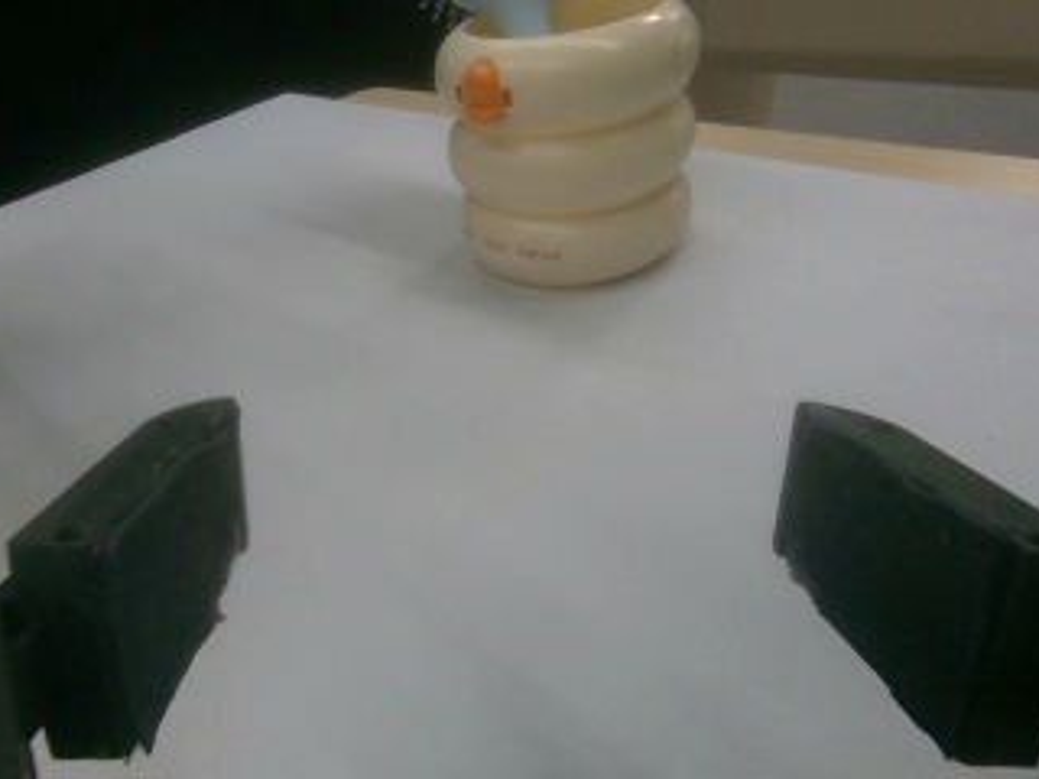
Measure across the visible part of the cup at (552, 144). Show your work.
True span ≈ 9.6 cm
Endpoints: (449, 144), (689, 144)
Span in pixels = 689 - 449 = 240 px
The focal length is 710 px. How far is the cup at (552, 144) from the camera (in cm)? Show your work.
Distance = focal length * true span / span in pixels = 710 * 9.6 / 240 = 28.4 cm
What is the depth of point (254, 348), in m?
0.30
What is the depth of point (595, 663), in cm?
16.9
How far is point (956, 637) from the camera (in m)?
0.07
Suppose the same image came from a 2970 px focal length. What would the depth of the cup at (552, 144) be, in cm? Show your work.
Distance = focal length * true span / span in pixels = 2970 * 9.6 / 240 = 118.8 cm
